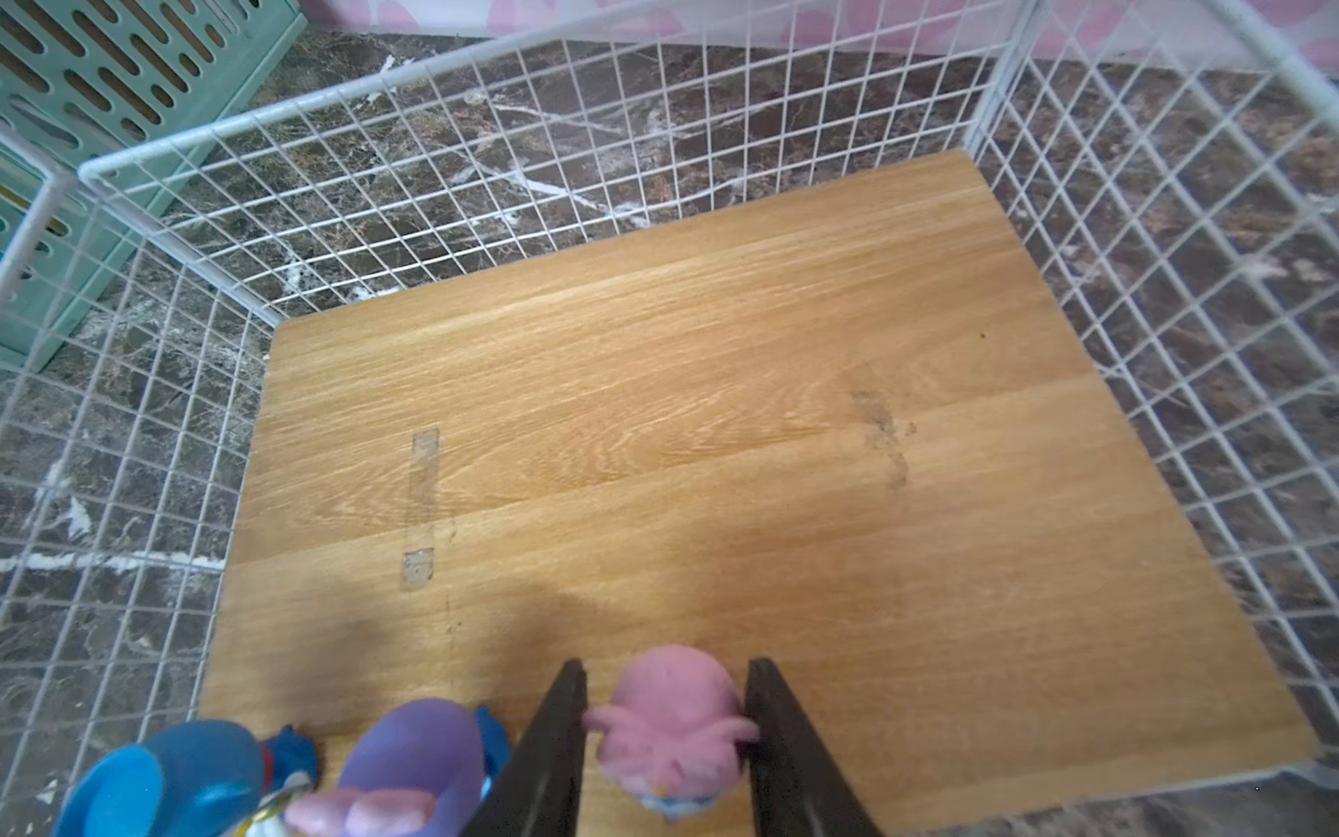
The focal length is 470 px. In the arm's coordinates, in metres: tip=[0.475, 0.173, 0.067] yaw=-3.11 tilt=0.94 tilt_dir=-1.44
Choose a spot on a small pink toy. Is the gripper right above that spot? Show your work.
Small pink toy: at (674, 725)
Going straight down, the gripper lands at: (667, 687)
Gap right in the image: about 0.002 m
Gap up in the image: about -0.006 m
Image right, in the arm's axes = (cos(yaw), sin(yaw)) = (cos(-3.11), sin(-3.11)) = (-1.000, -0.032)
Image up, in the arm's axes = (-sin(yaw), cos(yaw)) = (0.032, -1.000)
Move = gap right * image right + gap up * image up = 0.002 * (-1.000, -0.032) + (-0.006) * (0.032, -1.000) = (-0.002, 0.006) m
New position = tip + move = (0.475, 0.173) + (-0.002, 0.006) = (0.473, 0.179) m
Distance to move = sqrt((-0.002)^2 + 0.006^2) = 0.006 m
Lined up (within 0.02 m)? 0.006 < 0.02, so yes
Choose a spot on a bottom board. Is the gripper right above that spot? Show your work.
Bottom board: at (653, 400)
Going straight down, the gripper lands at: (667, 687)
Gap right in the image: about -0.010 m
Gap up in the image: about 0.080 m
Image right, in the arm's axes = (cos(yaw), sin(yaw)) = (cos(-3.11), sin(-3.11)) = (-1.000, -0.032)
Image up, in the arm's axes = (-sin(yaw), cos(yaw)) = (0.032, -1.000)
Move = gap right * image right + gap up * image up = -0.010 * (-1.000, -0.032) + 0.080 * (0.032, -1.000) = (0.013, -0.080) m
New position = tip + move = (0.475, 0.173) + (0.013, -0.080) = (0.488, 0.093) m
Distance to move = sqrt(0.013^2 + (-0.080)^2) = 0.081 m
Lined up (within 0.02 m)? 0.081 >= 0.02, so no
